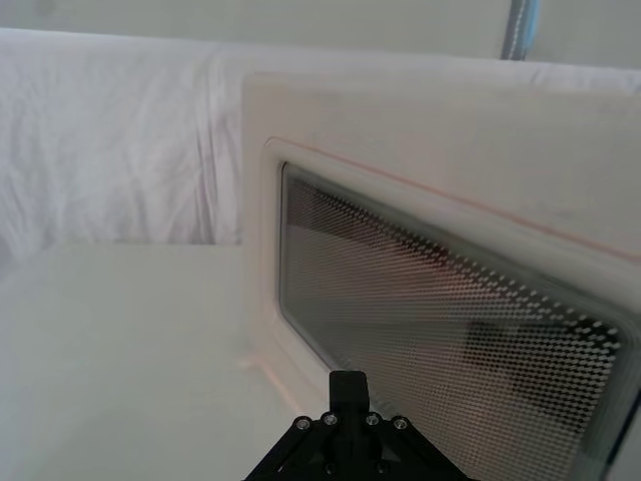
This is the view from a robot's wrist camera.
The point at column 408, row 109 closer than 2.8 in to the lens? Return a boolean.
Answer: False
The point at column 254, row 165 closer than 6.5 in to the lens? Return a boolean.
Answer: False
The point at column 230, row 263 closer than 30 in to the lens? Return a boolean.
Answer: True
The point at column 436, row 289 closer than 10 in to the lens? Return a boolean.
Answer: True
